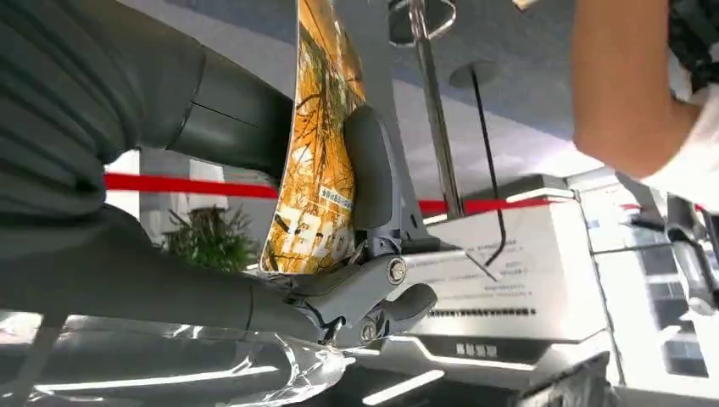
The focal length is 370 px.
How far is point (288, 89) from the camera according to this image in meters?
2.04

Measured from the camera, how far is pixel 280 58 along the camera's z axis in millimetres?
1767

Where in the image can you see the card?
[318, 162]

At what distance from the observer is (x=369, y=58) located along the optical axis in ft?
4.24

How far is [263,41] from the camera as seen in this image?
1640 mm

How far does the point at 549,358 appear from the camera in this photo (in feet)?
13.67

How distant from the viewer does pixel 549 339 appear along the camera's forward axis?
13.841 feet

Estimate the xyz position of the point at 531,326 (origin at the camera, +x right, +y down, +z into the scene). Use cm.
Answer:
(206.3, 144.7, 439.5)

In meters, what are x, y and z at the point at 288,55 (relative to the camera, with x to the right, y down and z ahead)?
(-0.342, -0.722, 1.754)

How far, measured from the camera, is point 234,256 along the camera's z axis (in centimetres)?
264.3

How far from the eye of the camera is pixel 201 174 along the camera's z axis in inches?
104.90
